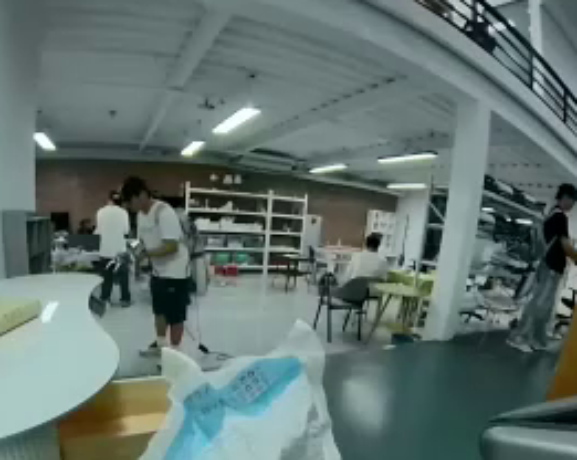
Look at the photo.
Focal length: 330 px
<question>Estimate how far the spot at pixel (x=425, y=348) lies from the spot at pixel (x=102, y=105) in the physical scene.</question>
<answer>Straight line: 5.0 meters.</answer>
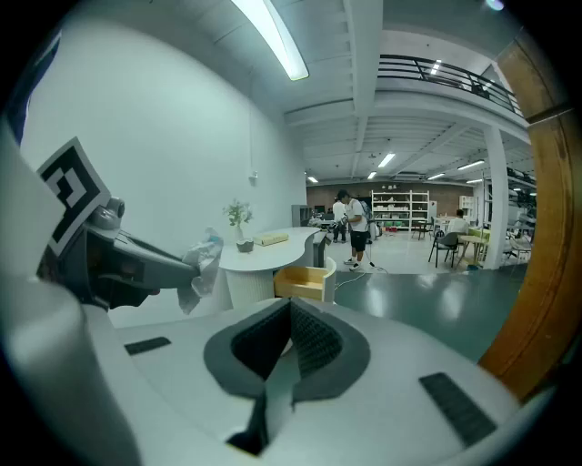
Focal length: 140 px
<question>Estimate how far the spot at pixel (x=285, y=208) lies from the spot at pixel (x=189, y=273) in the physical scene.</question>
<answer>Straight line: 1.9 meters.</answer>
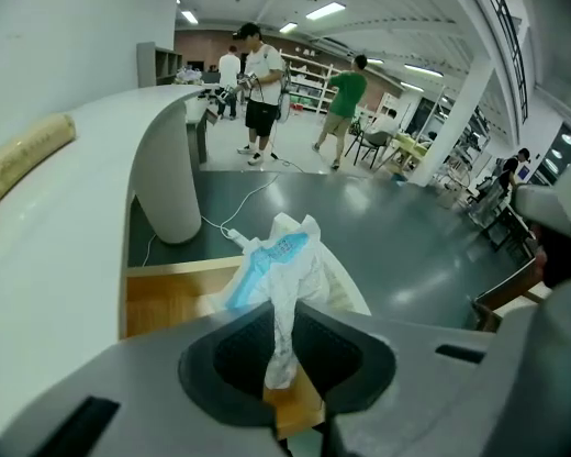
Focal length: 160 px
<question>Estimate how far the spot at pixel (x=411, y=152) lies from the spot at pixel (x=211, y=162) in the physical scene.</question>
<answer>Straight line: 3.3 meters.</answer>
